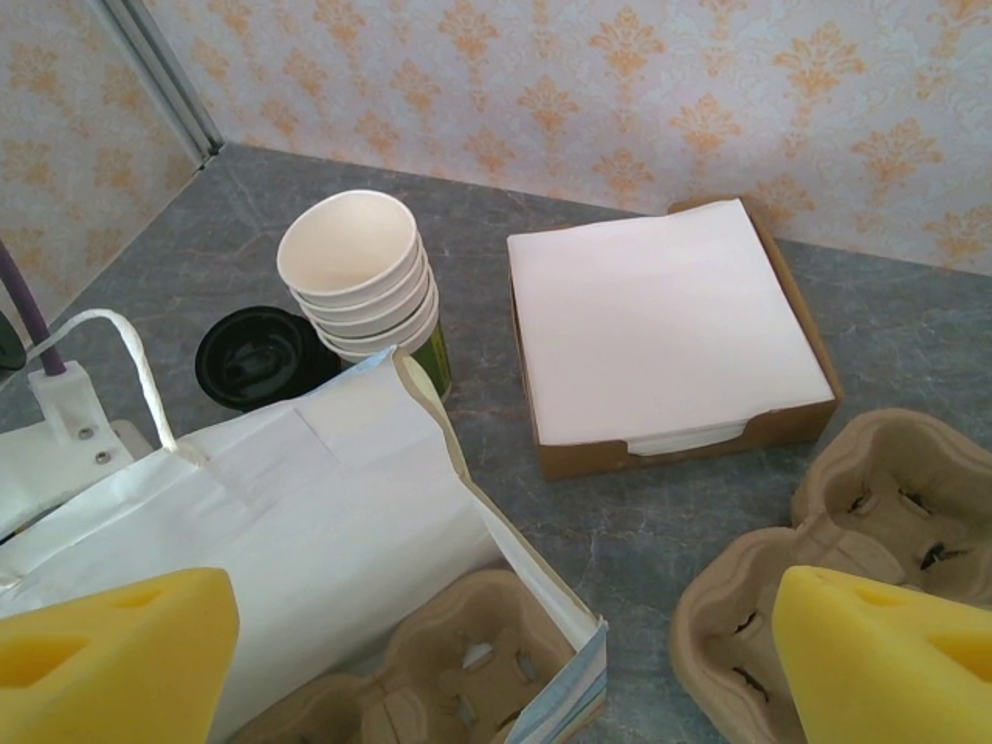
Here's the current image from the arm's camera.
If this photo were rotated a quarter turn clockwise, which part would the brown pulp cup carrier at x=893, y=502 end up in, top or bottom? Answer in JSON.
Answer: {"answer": "bottom"}
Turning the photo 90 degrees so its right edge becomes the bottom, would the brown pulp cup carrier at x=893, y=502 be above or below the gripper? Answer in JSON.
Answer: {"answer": "below"}
